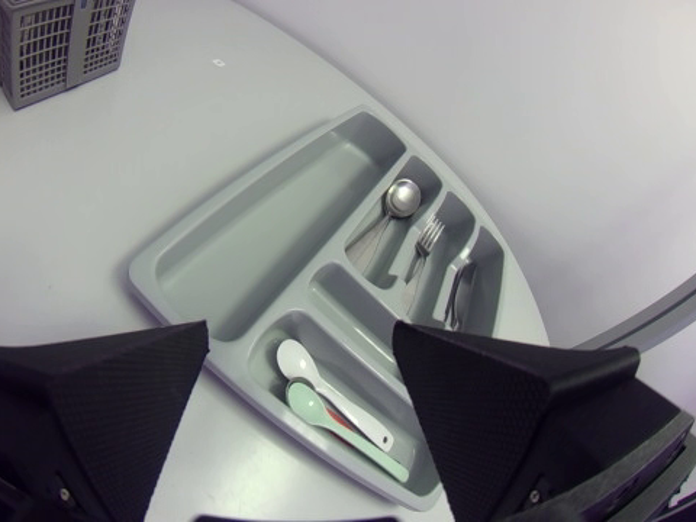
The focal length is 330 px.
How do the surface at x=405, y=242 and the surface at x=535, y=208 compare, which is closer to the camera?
surface at x=405, y=242
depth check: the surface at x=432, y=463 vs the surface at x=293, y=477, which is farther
surface at x=432, y=463
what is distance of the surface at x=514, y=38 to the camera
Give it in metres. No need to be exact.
0.43
